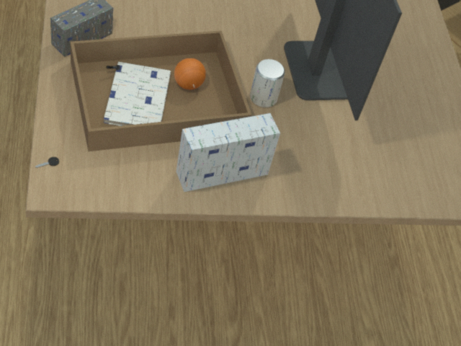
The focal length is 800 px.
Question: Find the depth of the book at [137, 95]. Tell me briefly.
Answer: Approximately 202 centimetres.

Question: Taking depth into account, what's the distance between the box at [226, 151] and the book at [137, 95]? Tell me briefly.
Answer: Around 34 centimetres.

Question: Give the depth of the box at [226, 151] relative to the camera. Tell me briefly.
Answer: It's about 181 centimetres away.

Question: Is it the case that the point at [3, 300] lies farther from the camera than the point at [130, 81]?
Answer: yes

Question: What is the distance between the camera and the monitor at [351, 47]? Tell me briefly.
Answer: It's about 194 centimetres away.

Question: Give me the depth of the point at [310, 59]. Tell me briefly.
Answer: The depth is 217 centimetres.

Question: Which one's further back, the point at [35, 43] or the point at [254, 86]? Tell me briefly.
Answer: The point at [35, 43] sits farther back.

